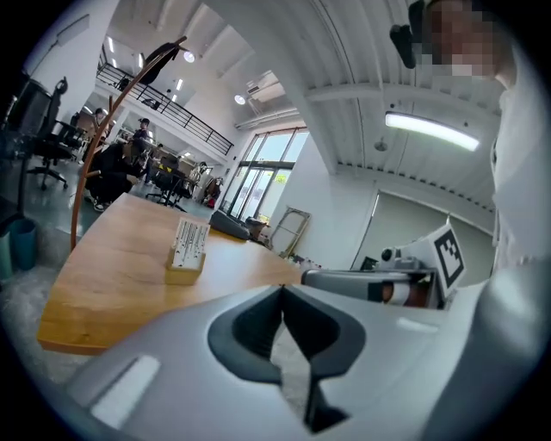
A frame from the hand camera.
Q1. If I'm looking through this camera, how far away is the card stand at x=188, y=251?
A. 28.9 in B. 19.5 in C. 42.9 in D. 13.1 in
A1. D.

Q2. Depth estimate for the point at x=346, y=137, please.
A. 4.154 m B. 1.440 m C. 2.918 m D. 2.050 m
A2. D.

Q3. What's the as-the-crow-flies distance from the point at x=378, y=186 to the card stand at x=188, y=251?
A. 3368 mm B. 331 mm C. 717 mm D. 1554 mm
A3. A.

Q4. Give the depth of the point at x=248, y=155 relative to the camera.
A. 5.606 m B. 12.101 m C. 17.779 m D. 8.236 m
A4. A.

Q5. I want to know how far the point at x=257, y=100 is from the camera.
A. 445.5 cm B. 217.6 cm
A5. A.

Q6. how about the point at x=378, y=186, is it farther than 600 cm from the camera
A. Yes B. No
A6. B.

